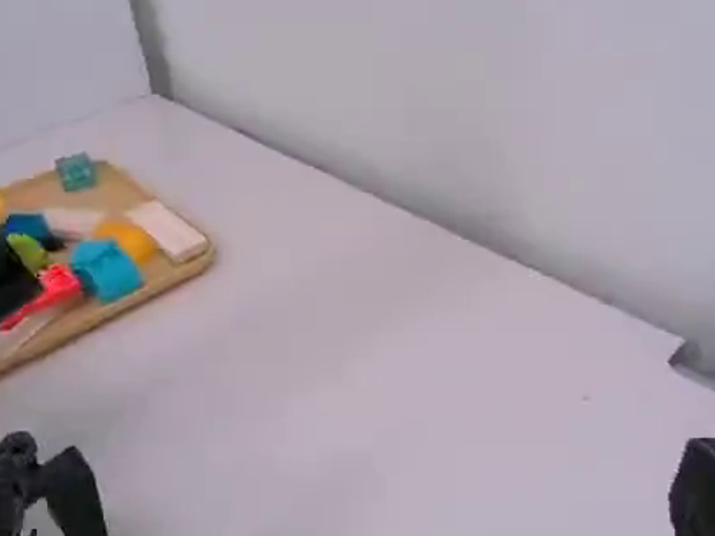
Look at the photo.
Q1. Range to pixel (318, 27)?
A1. 62.8cm

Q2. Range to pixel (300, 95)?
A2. 69.9cm

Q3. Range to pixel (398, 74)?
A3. 57.6cm

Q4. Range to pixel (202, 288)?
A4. 54.3cm

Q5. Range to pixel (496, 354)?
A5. 46.1cm

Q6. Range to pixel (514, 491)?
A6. 37.6cm

